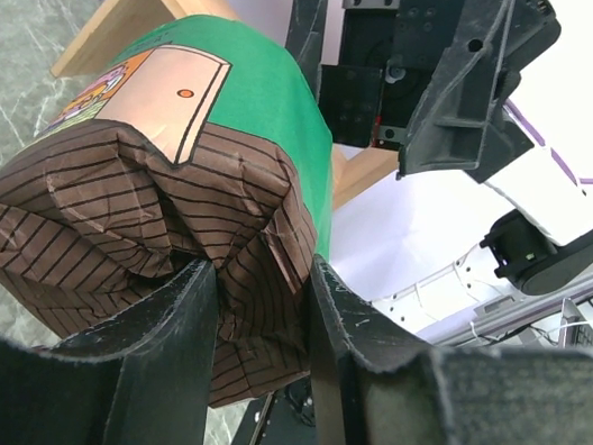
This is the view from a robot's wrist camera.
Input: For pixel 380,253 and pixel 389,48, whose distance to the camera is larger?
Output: Pixel 380,253
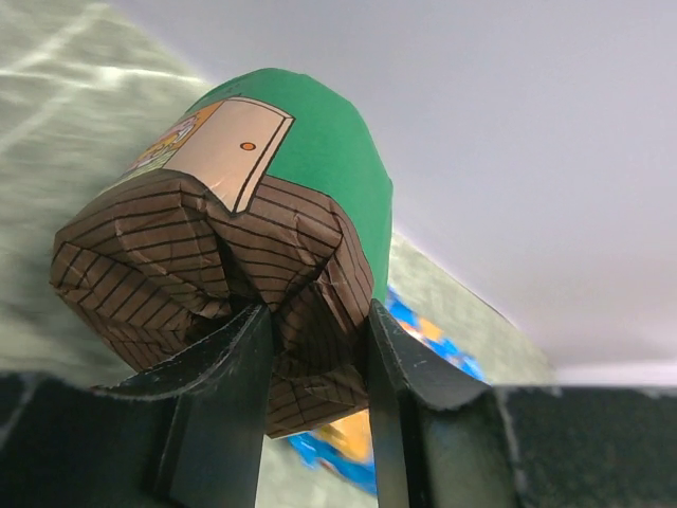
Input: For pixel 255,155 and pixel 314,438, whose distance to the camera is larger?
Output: Pixel 314,438
